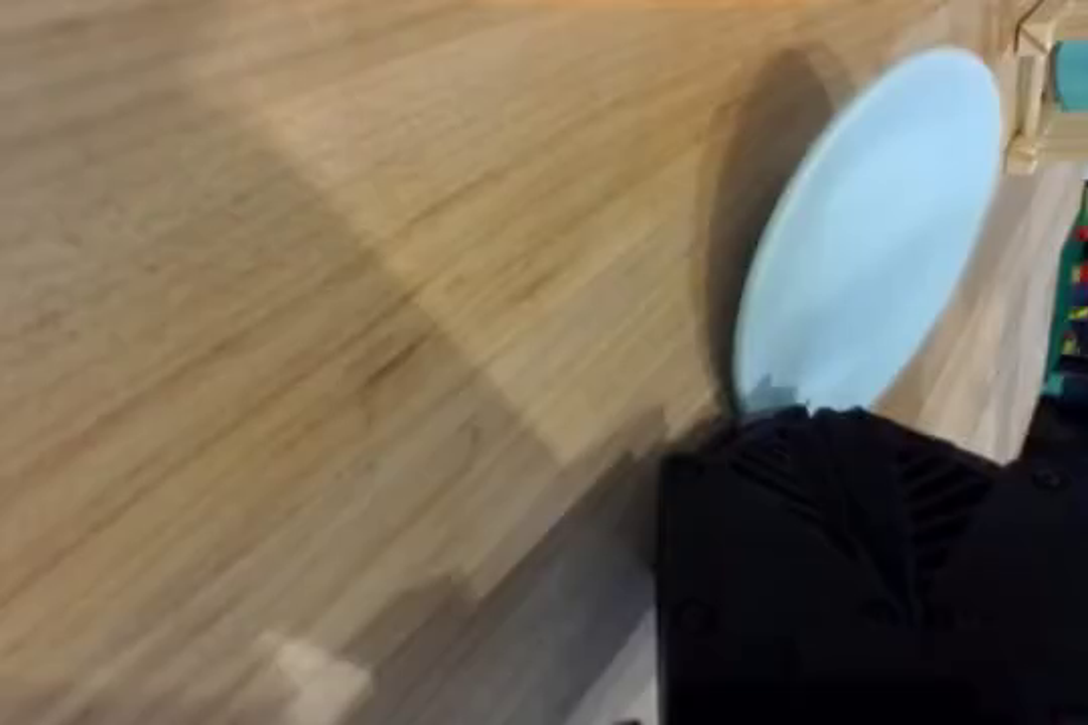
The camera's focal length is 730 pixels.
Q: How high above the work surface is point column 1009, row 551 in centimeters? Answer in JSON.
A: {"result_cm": 7.5}
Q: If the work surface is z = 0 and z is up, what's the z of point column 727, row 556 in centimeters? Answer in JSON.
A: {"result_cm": 4.0}
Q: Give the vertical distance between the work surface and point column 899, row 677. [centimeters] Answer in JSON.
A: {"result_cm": 7.0}
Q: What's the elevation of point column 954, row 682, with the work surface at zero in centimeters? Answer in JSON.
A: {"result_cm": 7.5}
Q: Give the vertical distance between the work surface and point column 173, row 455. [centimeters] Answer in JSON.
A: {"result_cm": 0.0}
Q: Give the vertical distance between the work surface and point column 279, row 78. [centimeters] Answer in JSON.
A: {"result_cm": 0.0}
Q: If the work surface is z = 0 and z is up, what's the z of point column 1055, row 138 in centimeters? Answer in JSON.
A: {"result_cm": 2.2}
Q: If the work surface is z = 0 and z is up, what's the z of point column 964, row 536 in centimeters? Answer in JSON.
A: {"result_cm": 6.8}
